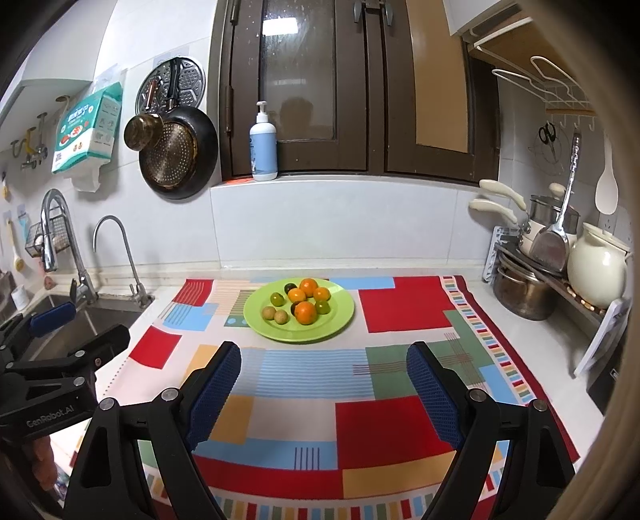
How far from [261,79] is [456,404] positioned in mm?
680

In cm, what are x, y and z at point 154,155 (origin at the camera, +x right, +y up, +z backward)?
(-38.3, 27.2, -41.1)

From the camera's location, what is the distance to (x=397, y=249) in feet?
1.895

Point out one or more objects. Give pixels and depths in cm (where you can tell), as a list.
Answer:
- cream jar (596,272)
- green plate (340,316): 45.9 cm
- patchwork cloth (296,416): 28.0 cm

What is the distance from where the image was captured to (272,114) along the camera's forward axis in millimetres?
501

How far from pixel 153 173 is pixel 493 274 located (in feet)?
2.950

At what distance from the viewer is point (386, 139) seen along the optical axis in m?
0.520

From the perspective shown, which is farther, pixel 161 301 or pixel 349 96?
pixel 161 301

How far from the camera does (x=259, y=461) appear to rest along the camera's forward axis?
218 mm

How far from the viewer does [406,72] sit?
1.405 ft

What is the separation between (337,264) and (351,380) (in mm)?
307

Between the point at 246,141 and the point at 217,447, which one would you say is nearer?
the point at 217,447

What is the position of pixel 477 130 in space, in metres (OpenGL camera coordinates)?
(0.419, 0.394, -0.486)

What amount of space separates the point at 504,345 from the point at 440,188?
37.5 cm

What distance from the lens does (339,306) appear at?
49.1 centimetres

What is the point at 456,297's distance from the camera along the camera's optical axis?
524mm

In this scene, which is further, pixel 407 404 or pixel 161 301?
pixel 161 301

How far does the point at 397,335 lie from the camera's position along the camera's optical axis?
423mm
